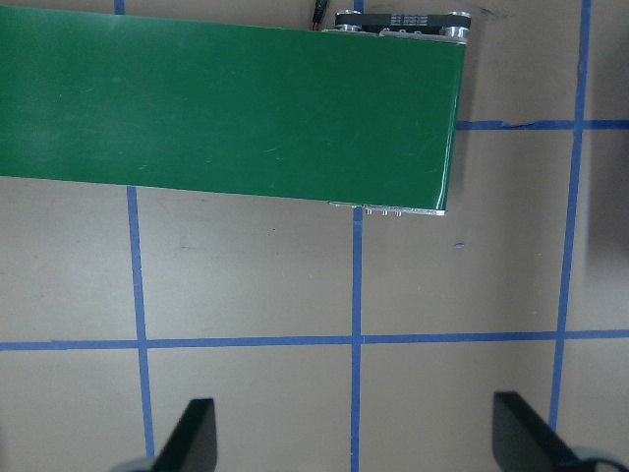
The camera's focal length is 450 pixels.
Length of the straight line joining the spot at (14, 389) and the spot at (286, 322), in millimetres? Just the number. 327
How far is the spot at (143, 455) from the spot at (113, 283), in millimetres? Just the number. 215
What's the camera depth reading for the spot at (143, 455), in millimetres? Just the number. 543
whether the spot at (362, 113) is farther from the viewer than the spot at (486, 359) no
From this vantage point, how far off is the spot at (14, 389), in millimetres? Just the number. 524
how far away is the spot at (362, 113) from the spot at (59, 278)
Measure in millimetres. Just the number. 375
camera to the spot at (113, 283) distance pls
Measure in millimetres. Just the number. 506
